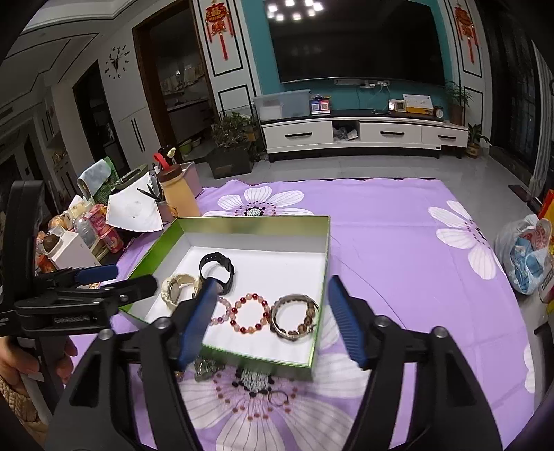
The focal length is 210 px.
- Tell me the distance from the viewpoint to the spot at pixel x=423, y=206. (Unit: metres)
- 0.376 metres
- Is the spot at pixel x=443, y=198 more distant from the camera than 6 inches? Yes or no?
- yes
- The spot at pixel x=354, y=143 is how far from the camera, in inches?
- 64.7 inches
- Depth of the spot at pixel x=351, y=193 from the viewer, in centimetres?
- 46.5 centimetres
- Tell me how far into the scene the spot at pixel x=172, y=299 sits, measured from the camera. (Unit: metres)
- 0.283 metres
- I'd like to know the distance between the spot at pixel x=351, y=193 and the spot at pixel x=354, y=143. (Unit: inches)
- 56.4 inches
